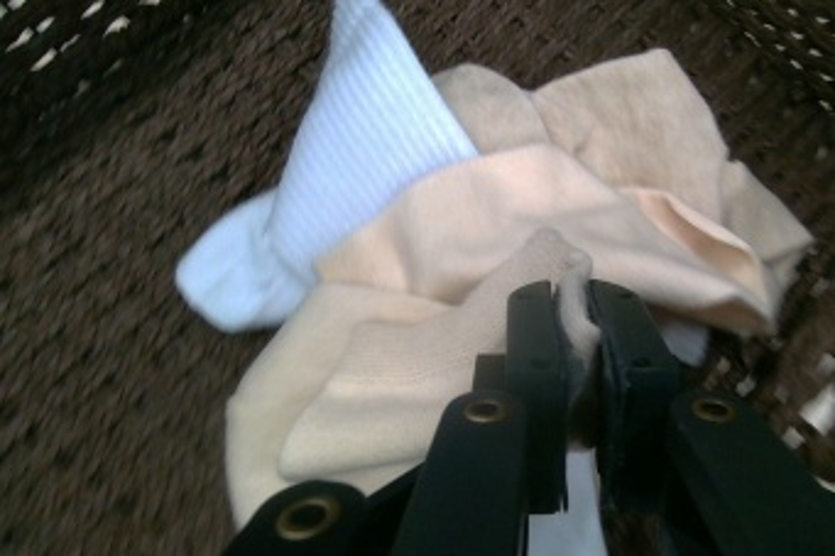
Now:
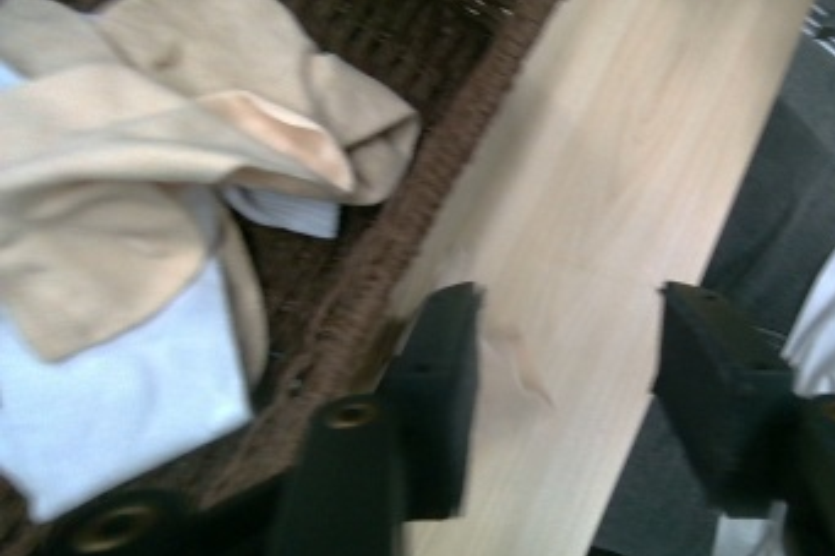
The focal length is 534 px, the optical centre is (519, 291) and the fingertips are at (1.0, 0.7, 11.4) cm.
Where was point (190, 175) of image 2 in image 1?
[678, 297]
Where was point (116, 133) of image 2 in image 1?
[580, 228]
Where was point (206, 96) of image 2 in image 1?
[619, 190]
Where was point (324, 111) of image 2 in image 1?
[729, 224]
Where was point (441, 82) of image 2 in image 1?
[820, 205]
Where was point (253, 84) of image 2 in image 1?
[669, 185]
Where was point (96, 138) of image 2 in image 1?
[568, 232]
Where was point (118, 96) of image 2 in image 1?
[560, 182]
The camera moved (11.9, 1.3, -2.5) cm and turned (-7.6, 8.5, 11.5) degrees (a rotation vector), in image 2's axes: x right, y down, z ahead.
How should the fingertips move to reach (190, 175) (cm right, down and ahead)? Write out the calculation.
Match in image 1: (678, 297)
Lens distortion: small
With the camera's turn undone = (678, 297) rotated by (7.6, -8.5, -11.5) degrees = (587, 204)
Shift in x = 587 − 190 = 397 px
Pixels from centre = 587 − 519 = 68 px
Depth = (focal length × move right − pixels from centre × move ahead) ÷ shift = (534 × 11.9 − 68 × (-2.5)) ÷ 397 = (6354.6 − (-170)) ÷ 397 = 6524.6 ÷ 397 = 16.4 cm
Right of the camera = (x − centre x) × depth ÷ focal length = (190 − 519) × 16.4 ÷ 534 = -10.1 cm
Down from the camera = (y − centre y) × depth ÷ focal length = (175 − 291) × 16.4 ÷ 534 = -3.6 cm
Offset = (right, down, depth) − fingertips = (-10.1, -3.6, 16.4) − (1.0, 0.7, 11.4) = (-11.1, -4.3, 5.0) cm
Would the fingertips close on that exact spot? no
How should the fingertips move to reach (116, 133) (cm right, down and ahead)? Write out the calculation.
Match in image 1: (580, 228)
Lens distortion: small
With the camera's turn undone = (580, 228) rotated by (7.6, -8.5, -11.5) degrees = (480, 152)
Shift in x = 480 − 116 = 364 px
Pixels from centre = 480 − 519 = -39 px
Depth = (focal length × move right − pixels from centre × move ahead) ÷ shift = (534 × 11.9 − (-39) × (-2.5)) ÷ 364 = (6354.6 − 97.5) ÷ 364 = 6257.1 ÷ 364 = 17.2 cm
Right of the camera ≈ -13.2 cm
Down from the camera ≈ -5.2 cm
Offset = (right, down, depth) − fingertips = (-13.2, -5.2, 17.2) − (1.0, 0.7, 11.4) = (-14.2, -5.9, 5.8) cm
Would the fingertips close on that exact spot? no
